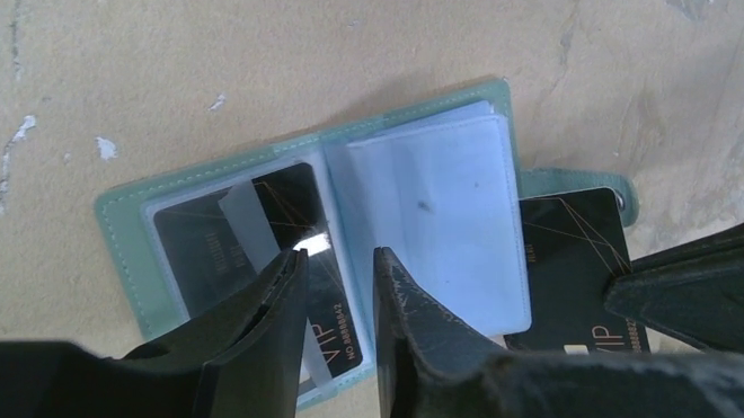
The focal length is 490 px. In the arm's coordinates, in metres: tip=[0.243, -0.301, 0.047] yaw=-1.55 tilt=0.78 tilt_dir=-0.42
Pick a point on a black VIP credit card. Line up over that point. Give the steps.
Black VIP credit card: pixel (574, 240)
Spot straight below the gripper: (312, 236)
Offset right in the picture ~ 0.085 m
Offset up in the picture ~ -0.001 m
Picture right, in the arm's axes = (cos(yaw), sin(yaw)) = (cos(-1.55), sin(-1.55)) = (0.021, -1.000)
Picture up, in the arm's axes = (-sin(yaw), cos(yaw)) = (1.000, 0.021)
Move = offset right * picture right + offset up * picture up = 0.085 * (0.021, -1.000) + (-0.001) * (1.000, 0.021) = (0.001, -0.085) m
New position = tip + move = (0.243, -0.301) + (0.001, -0.085) = (0.244, -0.386) m
Length of the move = sqrt(0.001**2 + (-0.085)**2) = 0.085 m
Already lined up (within 0.02 m)? 0.085 >= 0.02, so no
